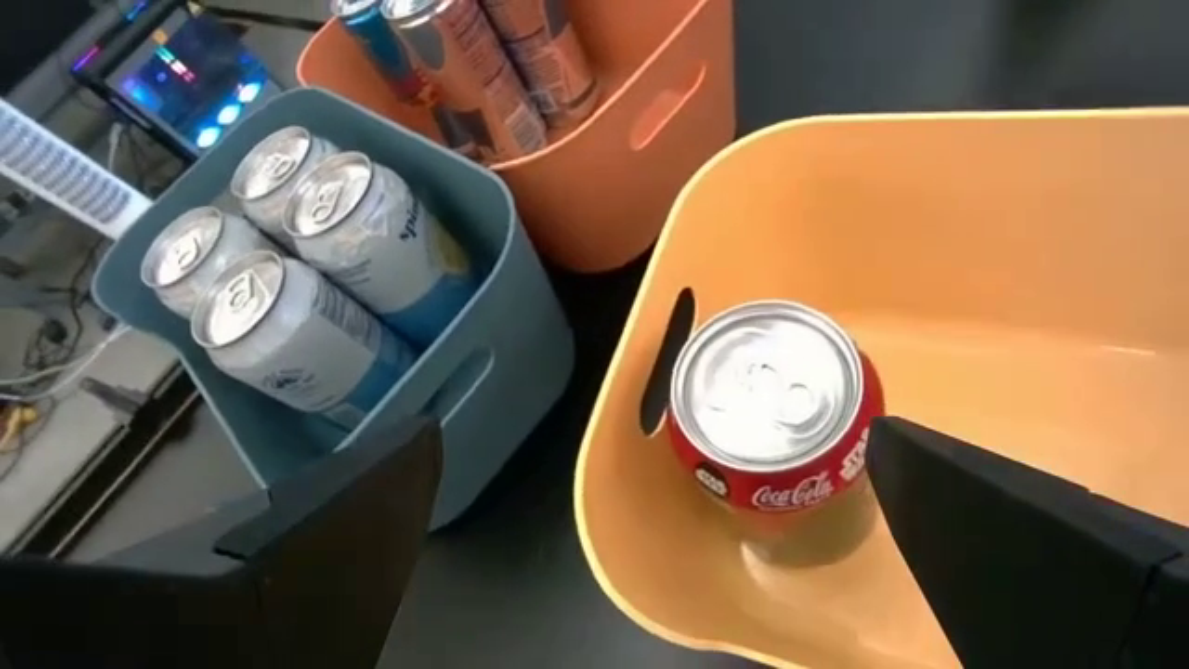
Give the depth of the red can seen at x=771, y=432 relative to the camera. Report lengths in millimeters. Estimated at 166 mm.
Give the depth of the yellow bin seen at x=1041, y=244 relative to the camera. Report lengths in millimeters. Estimated at 224 mm.
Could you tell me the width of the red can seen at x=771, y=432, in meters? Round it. roughly 0.06 m
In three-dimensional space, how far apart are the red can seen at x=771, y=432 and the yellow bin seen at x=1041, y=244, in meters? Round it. About 0.15 m.
